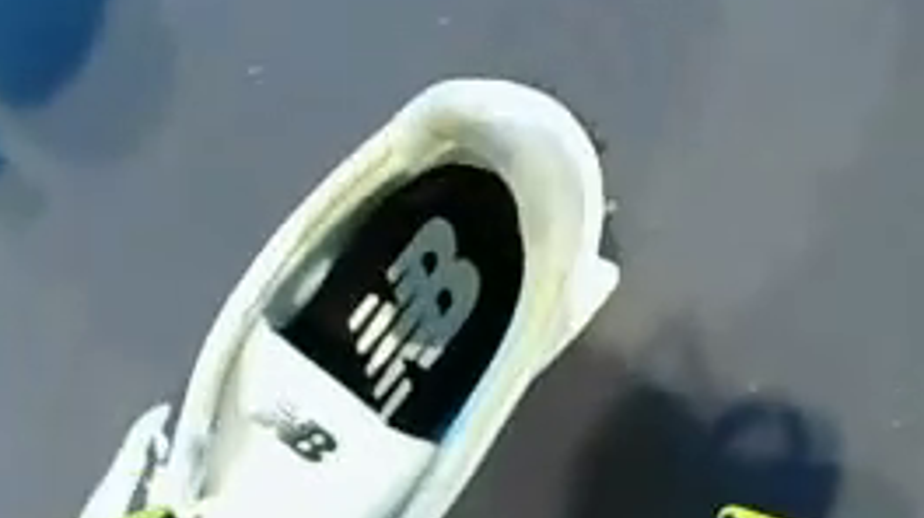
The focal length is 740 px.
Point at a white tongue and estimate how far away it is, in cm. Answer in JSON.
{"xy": [306, 470], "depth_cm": 17.6}
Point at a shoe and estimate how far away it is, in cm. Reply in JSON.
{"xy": [369, 355], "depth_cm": 22.6}
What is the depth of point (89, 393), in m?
0.270
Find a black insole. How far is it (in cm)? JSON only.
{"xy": [425, 278], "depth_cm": 22.4}
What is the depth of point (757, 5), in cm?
26.8
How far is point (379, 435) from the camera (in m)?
0.171
